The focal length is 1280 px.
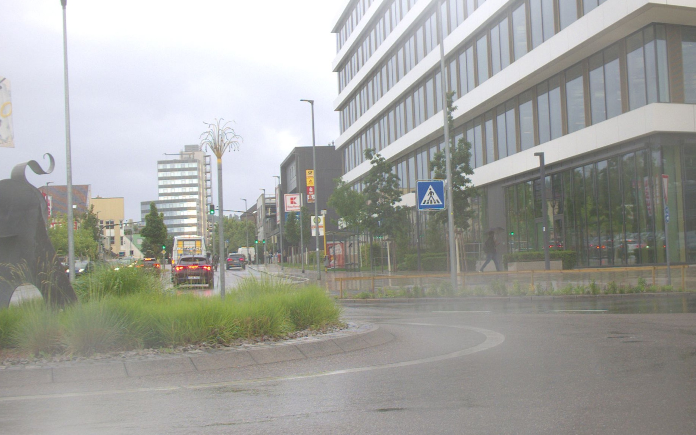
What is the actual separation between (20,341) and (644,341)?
7.97 meters

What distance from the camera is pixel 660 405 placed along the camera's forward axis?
10325 millimetres

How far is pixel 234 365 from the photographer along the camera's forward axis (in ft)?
46.4

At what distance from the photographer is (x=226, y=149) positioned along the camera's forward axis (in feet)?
58.2

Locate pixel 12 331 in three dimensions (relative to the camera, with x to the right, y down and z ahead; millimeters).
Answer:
(-4140, 1391, 15742)

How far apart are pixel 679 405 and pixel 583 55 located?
47283 millimetres

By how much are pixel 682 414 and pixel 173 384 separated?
5354mm

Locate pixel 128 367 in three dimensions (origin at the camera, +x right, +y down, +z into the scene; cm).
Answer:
(-233, 158, 1358)

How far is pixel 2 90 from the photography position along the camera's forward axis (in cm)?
1838

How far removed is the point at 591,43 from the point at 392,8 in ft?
70.0

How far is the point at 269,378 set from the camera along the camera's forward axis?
42.7 feet

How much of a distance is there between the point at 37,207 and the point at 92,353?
4717 millimetres

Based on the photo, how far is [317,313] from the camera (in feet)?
57.0

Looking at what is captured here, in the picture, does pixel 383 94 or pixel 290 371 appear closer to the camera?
pixel 290 371

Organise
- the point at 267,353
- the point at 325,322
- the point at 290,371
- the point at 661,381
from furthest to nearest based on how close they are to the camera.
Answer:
the point at 325,322 > the point at 267,353 > the point at 290,371 > the point at 661,381

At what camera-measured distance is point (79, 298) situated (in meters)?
17.9

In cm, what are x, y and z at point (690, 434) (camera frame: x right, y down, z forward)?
(235, 148, 877)

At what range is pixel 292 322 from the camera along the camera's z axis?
16.0 m

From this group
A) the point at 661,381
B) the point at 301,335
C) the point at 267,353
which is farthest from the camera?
the point at 301,335

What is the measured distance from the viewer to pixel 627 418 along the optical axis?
9.63m

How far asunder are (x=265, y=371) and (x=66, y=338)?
2.36 metres

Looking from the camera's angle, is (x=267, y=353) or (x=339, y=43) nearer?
(x=267, y=353)

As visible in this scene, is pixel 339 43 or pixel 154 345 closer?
pixel 154 345
